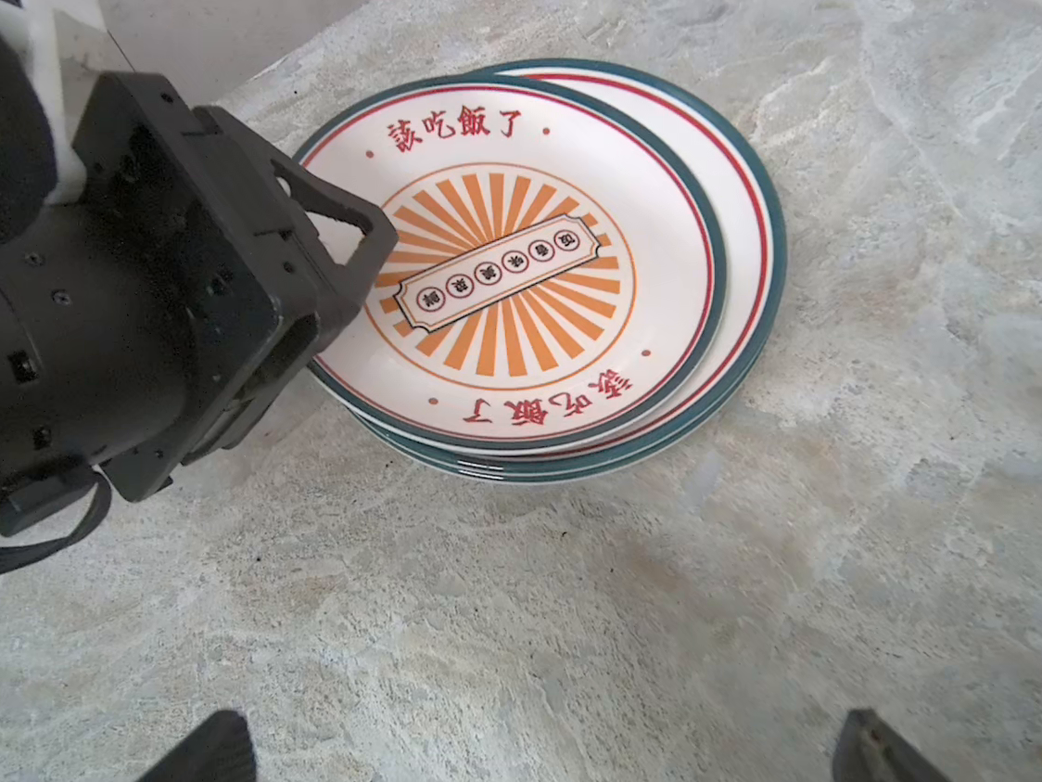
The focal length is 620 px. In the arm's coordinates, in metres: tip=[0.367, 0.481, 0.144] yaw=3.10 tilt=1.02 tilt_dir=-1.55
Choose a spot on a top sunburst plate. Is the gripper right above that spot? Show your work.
Top sunburst plate: pixel (514, 275)
Spot straight below the gripper: (557, 778)
Error right in the picture ~ -0.012 m
Error up in the picture ~ 0.173 m
Picture right, in the arm's axes = (cos(yaw), sin(yaw)) = (cos(3.10), sin(3.10)) = (-0.999, 0.042)
Picture up, in the arm's axes = (-sin(yaw), cos(yaw)) = (-0.042, -0.999)
Move = error right * picture right + error up * picture up = -0.012 * (-0.999, 0.042) + 0.173 * (-0.042, -0.999) = (0.005, -0.173) m
New position = tip + move = (0.367, 0.481) + (0.005, -0.173) = (0.372, 0.308) m
Length of the move = sqrt(0.005**2 + (-0.173)**2) = 0.173 m
Lined up (within 0.02 m)? 0.173 >= 0.02, so no
